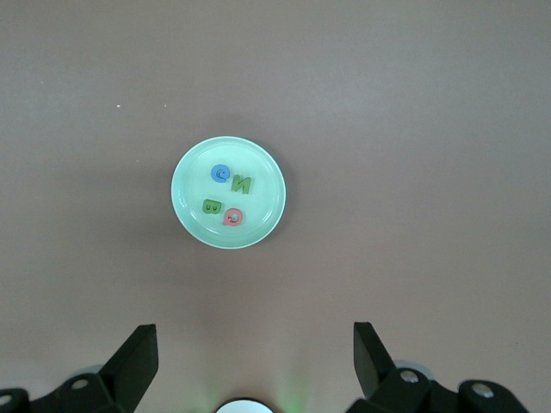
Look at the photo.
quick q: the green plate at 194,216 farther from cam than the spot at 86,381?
Yes.
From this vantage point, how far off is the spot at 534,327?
64.6 centimeters.
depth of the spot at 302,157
58.3 centimeters.
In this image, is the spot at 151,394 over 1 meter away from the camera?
No.
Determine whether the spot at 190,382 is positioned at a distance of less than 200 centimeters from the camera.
Yes.
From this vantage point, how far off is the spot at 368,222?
60.7 centimeters.
